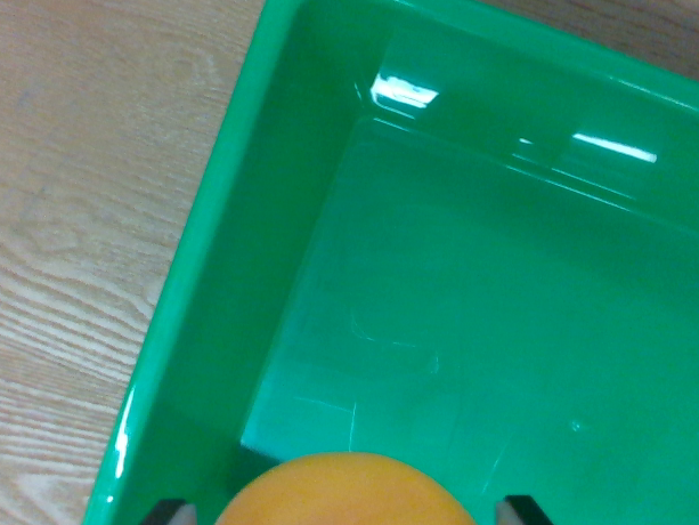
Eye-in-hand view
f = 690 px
Query: What depth does the camera see pixel (350, 349) at?
Result: about 384 mm
Query: How far does the camera sit from pixel (346, 177)?
Result: about 377 mm
Query: what depth is pixel (26, 244) at
Result: about 402 mm
